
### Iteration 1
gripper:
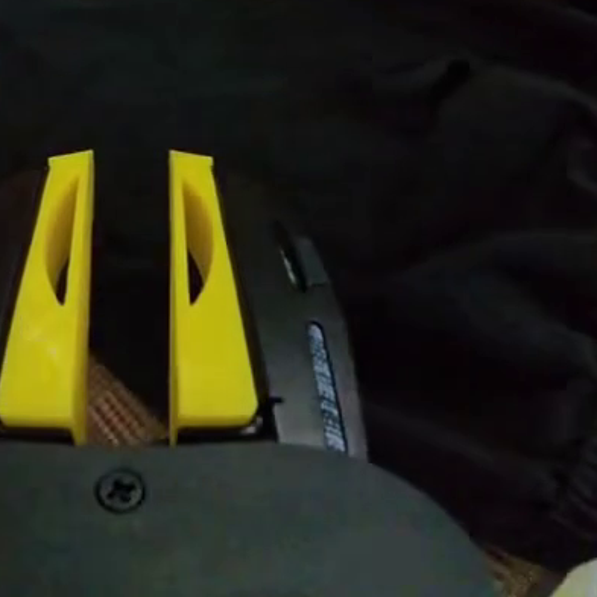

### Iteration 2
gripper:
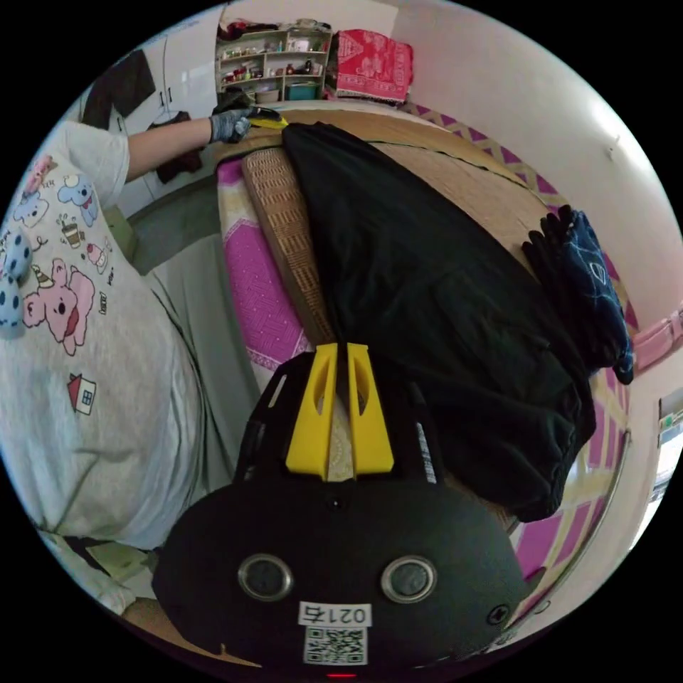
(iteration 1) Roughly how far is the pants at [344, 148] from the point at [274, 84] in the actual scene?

8.2 centimetres

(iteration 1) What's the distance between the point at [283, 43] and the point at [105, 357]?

27.4 centimetres

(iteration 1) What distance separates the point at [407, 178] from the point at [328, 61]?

11.4 centimetres

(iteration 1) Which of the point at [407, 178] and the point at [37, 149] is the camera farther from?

the point at [37, 149]

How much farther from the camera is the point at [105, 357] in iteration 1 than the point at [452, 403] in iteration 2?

8.6 centimetres

